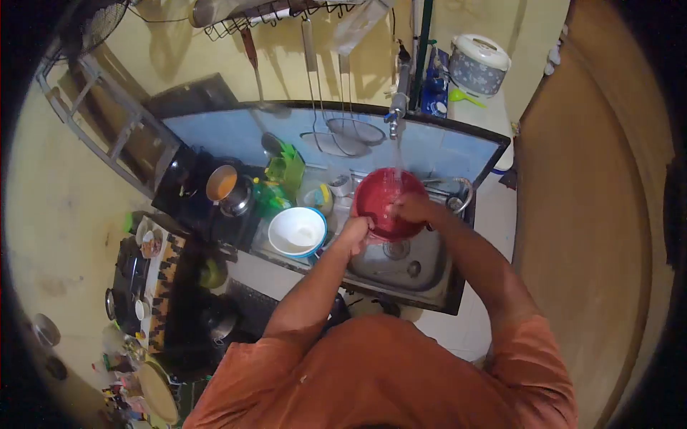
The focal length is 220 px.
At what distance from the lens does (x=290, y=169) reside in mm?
802

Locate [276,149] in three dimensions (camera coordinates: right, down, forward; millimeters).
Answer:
(-257, -245, 794)

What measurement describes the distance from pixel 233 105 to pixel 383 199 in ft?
2.247

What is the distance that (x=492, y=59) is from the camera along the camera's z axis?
0.531m

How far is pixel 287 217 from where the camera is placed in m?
0.709

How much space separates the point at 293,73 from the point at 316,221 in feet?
1.602

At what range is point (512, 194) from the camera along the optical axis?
1350mm

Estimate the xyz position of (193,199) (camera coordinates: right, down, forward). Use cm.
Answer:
(-85.1, -8.1, 104.4)

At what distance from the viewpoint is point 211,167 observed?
103.5cm

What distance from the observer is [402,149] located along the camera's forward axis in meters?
0.632

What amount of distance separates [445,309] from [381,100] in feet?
2.199

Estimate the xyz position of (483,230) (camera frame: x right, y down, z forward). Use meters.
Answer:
(0.920, 0.115, 1.256)

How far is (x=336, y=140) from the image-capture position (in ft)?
1.926

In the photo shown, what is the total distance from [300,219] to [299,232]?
43 millimetres

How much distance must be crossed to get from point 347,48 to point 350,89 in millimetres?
290

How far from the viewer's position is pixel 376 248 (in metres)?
0.853

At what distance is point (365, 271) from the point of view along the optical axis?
84.9cm

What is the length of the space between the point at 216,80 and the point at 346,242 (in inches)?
29.27
